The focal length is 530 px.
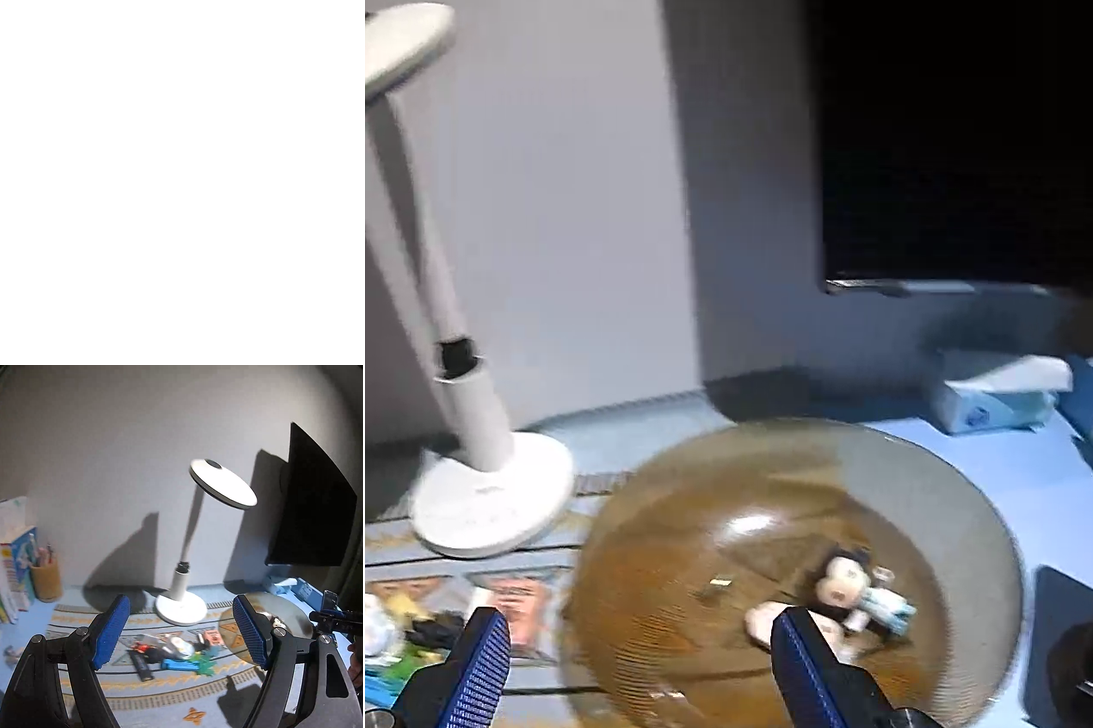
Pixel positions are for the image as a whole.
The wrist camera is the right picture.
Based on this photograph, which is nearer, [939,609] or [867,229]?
[939,609]

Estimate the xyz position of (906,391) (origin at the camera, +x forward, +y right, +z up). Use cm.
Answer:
(56.8, 19.7, -2.3)

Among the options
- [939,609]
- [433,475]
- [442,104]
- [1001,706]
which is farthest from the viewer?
[433,475]

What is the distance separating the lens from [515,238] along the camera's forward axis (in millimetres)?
436

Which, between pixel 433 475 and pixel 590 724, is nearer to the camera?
pixel 590 724

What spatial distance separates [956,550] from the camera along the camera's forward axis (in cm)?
32.8

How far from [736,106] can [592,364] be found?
0.915ft

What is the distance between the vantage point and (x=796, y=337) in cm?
52.5

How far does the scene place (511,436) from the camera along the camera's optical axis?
0.459 meters

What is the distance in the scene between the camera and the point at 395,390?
0.477m

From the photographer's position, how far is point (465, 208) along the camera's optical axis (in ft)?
1.358

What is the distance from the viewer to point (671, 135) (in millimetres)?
421

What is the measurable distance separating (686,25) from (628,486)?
0.373m

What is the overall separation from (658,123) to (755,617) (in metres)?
0.386

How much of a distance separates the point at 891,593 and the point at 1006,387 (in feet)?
0.880

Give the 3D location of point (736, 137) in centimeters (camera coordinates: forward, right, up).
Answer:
(42.9, 1.3, 19.7)

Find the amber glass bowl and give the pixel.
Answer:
(803, 526)

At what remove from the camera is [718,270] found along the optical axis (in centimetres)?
48.3
